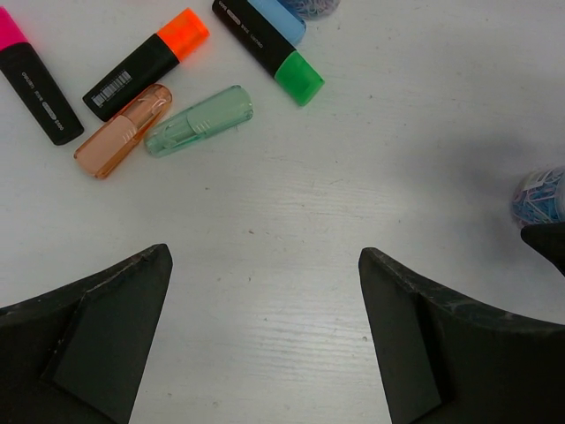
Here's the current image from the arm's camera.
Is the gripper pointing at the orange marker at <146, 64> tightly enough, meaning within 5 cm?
no
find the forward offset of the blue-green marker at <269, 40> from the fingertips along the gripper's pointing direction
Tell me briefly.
Still 18.2 cm.
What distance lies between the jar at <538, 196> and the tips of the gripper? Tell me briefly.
Around 24.2 cm to the jar at <538, 196>.
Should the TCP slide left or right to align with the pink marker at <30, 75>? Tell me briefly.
Going by the photo, left.
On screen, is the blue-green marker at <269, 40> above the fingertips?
Yes.
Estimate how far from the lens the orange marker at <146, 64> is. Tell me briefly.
Estimated at 25.1 cm.
